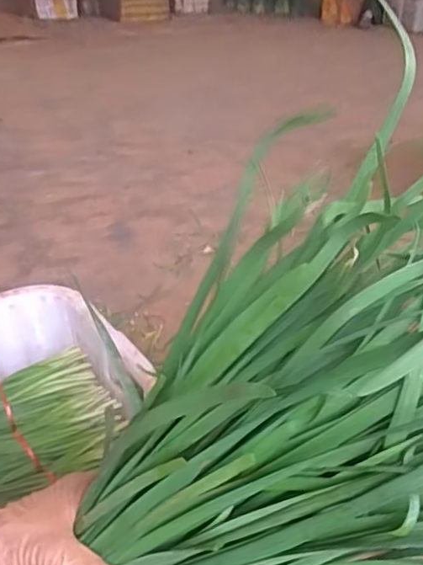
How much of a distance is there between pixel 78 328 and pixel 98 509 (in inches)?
25.37

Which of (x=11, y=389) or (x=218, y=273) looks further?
(x=11, y=389)

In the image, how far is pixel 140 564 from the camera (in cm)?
32.3

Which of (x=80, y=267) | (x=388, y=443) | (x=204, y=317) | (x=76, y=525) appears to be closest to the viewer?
(x=388, y=443)

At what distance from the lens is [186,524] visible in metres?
0.312

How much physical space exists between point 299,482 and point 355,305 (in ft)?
0.313

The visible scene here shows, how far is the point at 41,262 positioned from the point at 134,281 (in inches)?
11.04

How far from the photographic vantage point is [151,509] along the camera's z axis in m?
0.318

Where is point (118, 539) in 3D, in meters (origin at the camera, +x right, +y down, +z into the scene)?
(-0.053, 0.148, 0.329)

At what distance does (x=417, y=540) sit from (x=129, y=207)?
1944 mm

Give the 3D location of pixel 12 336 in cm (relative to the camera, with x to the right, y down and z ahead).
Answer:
(-30.1, 8.8, 92.6)

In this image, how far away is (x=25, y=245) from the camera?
1.892m

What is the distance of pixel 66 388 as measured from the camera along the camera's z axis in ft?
2.775

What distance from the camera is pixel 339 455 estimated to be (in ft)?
0.951

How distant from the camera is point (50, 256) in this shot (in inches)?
73.30

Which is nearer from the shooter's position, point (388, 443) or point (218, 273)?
point (388, 443)

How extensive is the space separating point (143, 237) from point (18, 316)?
102.2cm

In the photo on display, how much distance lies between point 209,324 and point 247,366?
0.029m

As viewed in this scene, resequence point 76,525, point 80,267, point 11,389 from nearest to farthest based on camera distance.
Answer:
point 76,525
point 11,389
point 80,267

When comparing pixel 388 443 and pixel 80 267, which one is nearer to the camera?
pixel 388 443

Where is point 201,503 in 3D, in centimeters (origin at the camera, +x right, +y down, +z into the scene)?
(-0.5, 11.9, 30.6)

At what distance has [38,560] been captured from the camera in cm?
32.5

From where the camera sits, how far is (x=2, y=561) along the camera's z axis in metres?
0.328
